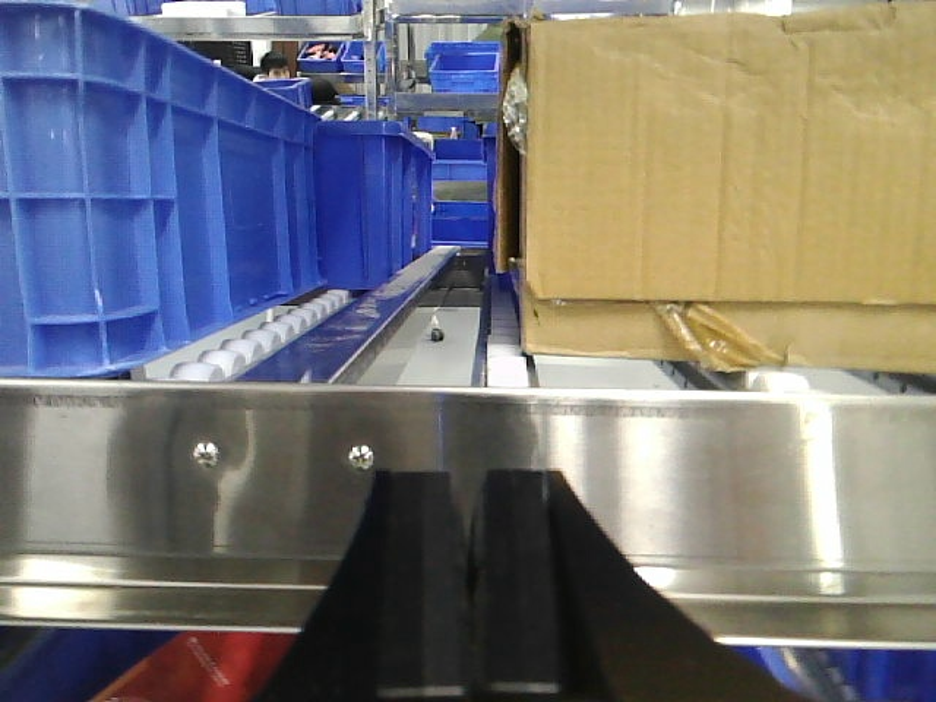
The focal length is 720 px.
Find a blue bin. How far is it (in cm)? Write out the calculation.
Position in the image: (164, 230)
Edges: (160, 37), (160, 354)
Size in the image = 354 − 37 = 317 px
Real size ≈ 15.6 cm
Depth = focal length × real size / size in the image = 720 × 15.6 / 317 = 35.4 cm
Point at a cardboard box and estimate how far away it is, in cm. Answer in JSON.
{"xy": [733, 161], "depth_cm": 39.7}
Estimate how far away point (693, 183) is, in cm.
40.1
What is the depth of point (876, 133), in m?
0.39
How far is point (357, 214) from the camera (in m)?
0.73
